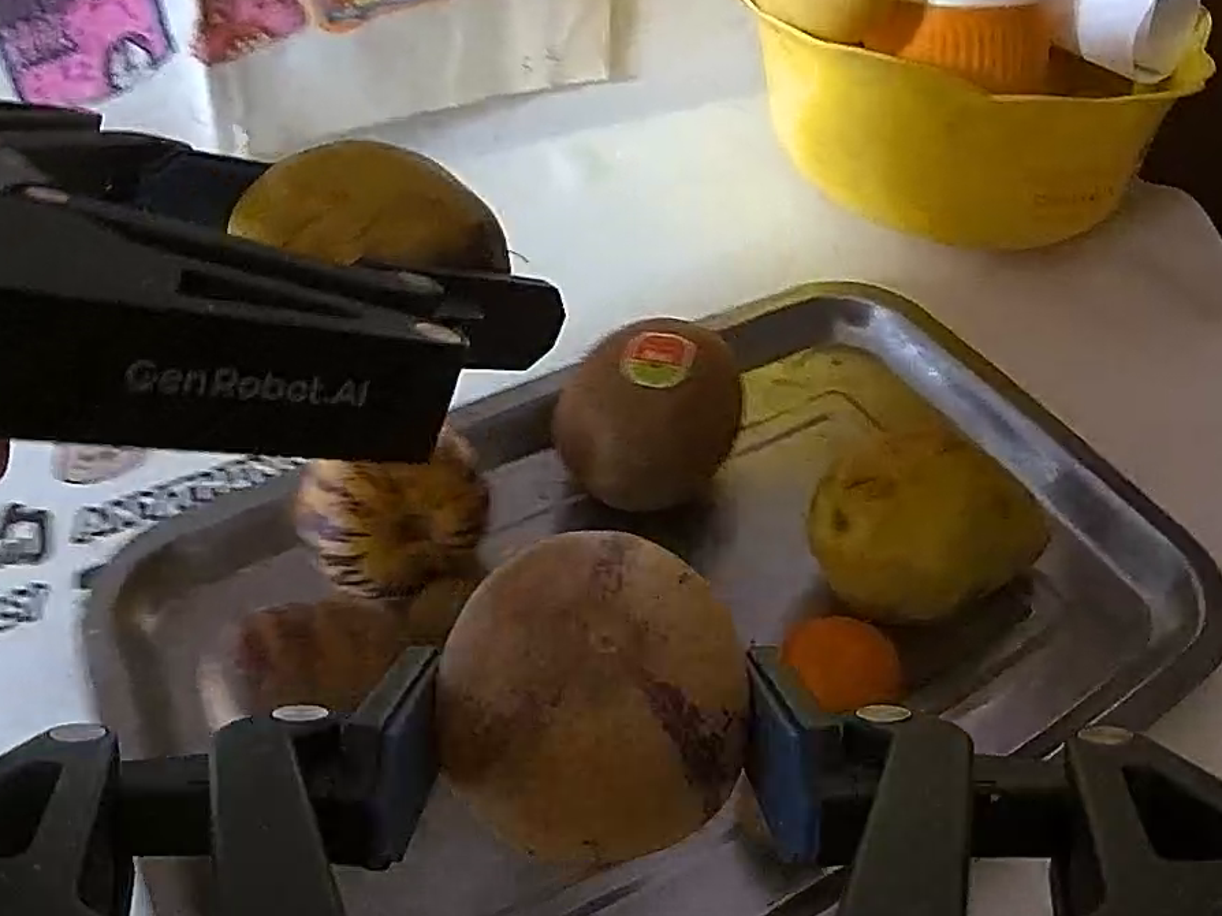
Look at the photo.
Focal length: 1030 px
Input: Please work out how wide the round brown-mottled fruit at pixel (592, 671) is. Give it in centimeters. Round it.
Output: 4 cm.
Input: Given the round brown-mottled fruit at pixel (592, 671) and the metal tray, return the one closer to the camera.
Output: The round brown-mottled fruit.
